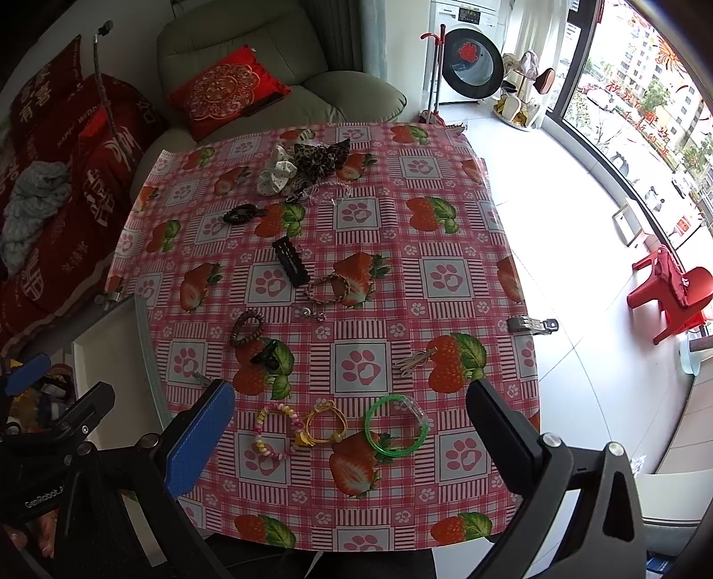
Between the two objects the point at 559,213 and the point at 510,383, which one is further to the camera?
the point at 559,213

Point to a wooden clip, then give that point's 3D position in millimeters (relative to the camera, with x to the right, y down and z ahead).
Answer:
[414,359], at (82, 69, 333)

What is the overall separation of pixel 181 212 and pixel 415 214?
0.460m

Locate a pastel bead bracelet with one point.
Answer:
[273,430]

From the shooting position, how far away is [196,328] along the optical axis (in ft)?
1.201

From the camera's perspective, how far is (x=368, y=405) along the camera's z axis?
1.034 ft

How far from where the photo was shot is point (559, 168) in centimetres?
129.9

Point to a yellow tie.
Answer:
(325, 421)

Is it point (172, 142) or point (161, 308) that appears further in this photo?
point (172, 142)

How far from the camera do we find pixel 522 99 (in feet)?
4.293

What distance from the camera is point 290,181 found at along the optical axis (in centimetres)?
46.0

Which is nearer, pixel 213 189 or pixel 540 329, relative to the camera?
pixel 540 329

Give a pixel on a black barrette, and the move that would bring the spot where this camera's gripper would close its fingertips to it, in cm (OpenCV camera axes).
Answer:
(290,261), offset (-8.6, -9.9, 26.1)

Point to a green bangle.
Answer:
(394, 430)

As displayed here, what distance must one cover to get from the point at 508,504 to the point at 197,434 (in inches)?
15.19

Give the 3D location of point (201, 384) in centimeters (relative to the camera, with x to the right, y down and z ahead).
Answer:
(-20.8, 11.3, 33.3)

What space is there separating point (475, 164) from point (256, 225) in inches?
17.68

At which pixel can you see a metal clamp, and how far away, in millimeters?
(532, 324), 341 millimeters

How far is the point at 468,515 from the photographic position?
0.248 m

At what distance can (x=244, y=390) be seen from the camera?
0.329 meters

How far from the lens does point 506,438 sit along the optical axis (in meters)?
0.072

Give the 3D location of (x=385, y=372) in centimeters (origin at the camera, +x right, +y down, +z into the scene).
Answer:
(4.5, 8.5, 33.2)

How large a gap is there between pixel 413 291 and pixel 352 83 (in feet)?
2.819
